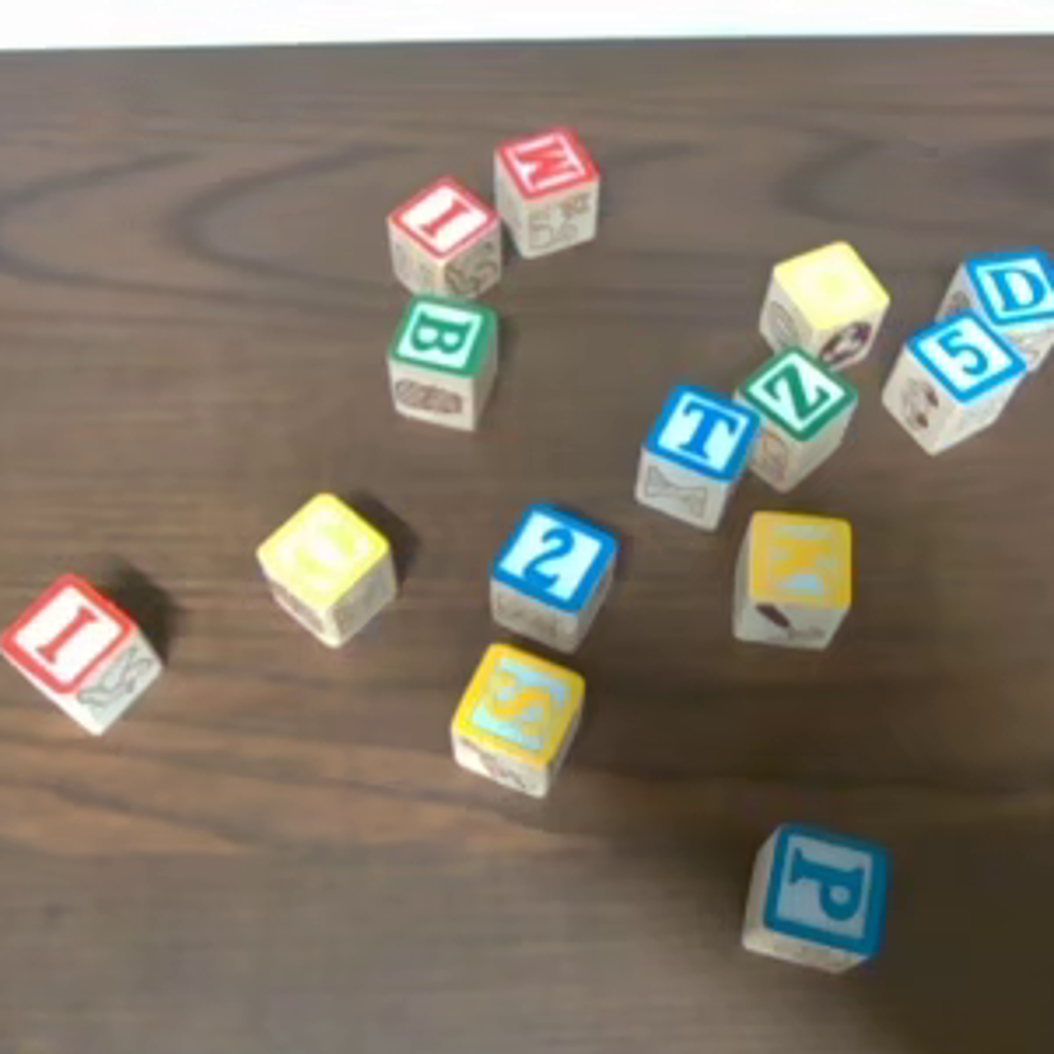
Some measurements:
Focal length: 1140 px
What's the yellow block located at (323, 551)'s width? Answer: It's about 0.031 metres across.
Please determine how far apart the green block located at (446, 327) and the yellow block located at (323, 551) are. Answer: About 0.093 metres.
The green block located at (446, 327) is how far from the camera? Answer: The camera is 0.381 metres from the green block located at (446, 327).
